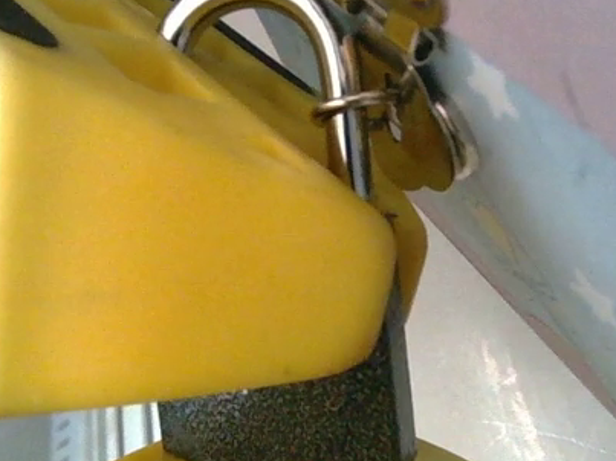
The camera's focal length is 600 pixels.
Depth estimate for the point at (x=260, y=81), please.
Depth: 8 centimeters.
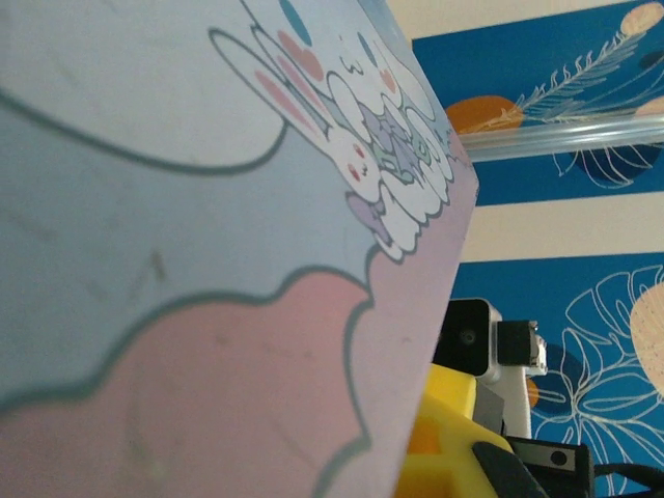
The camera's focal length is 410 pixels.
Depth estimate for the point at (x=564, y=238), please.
Depth: 73 centimeters.
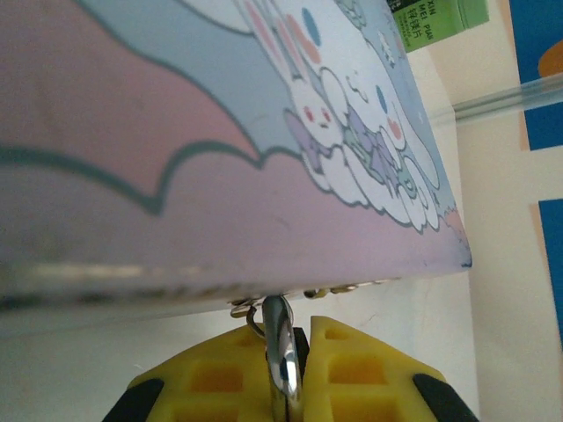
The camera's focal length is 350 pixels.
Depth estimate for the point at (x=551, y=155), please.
Depth: 69 centimeters.
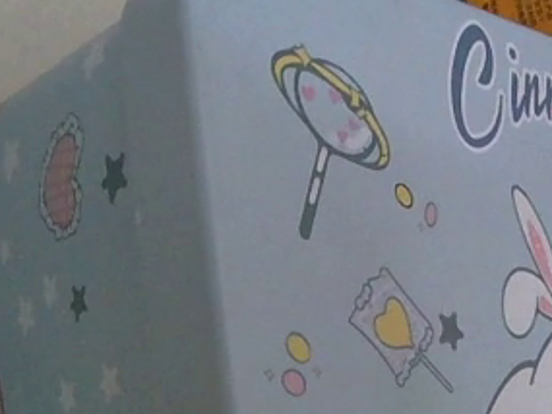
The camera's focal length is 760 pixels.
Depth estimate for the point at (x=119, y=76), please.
Depth: 10 centimeters.
